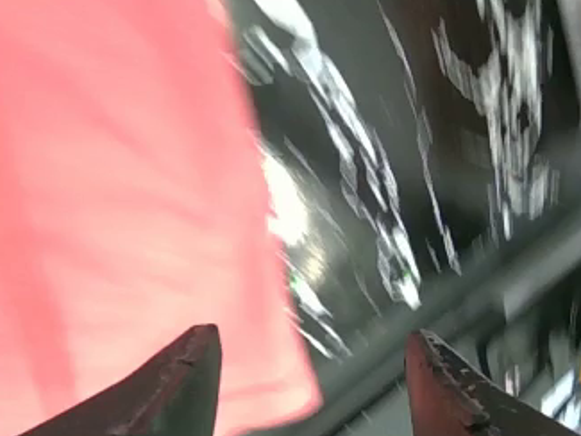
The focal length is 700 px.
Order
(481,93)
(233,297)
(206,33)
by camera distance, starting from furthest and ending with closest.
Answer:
1. (481,93)
2. (233,297)
3. (206,33)

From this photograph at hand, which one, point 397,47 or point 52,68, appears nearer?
point 52,68

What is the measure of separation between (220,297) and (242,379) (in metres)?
0.044

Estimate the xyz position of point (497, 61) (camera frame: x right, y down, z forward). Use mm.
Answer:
(123, -92, 411)

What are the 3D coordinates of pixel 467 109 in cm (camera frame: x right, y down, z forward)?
(10.2, -6.2, 40.2)

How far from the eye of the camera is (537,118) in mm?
435

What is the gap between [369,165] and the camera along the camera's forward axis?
14.54 inches

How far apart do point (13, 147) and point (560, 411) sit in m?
0.392

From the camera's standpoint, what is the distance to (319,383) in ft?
1.207

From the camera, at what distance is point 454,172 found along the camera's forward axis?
0.403 metres

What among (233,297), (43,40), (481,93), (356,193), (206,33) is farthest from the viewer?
(481,93)

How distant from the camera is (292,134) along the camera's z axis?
1.124 feet

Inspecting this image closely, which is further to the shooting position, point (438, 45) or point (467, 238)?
point (467, 238)

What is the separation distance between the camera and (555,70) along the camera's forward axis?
0.439 metres

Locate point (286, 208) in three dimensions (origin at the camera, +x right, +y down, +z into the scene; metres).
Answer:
(-0.001, -0.005, 0.345)

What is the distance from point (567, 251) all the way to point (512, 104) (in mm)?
111

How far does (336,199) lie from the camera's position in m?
0.360

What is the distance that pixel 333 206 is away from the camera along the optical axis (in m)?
0.359

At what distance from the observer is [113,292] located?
0.299m

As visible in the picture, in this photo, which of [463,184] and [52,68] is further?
[463,184]

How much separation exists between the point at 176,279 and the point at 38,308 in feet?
0.198

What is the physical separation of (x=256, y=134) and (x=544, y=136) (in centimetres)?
20.8

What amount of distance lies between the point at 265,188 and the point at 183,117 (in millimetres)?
54
